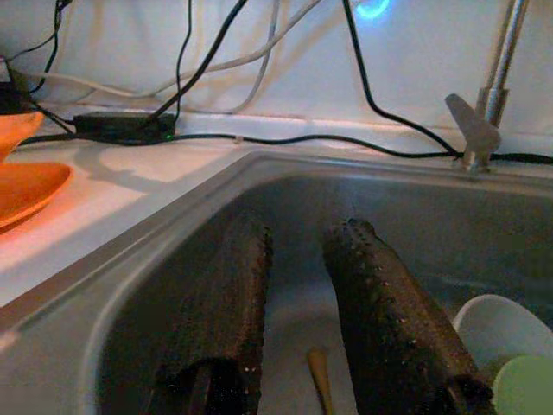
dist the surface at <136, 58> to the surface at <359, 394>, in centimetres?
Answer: 57.9cm
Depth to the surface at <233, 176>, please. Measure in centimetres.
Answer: 36.7cm
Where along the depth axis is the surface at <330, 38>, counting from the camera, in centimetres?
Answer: 44.4cm
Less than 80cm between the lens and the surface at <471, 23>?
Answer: Yes
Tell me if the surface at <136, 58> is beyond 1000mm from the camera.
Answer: No
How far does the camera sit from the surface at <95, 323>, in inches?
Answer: 6.1in
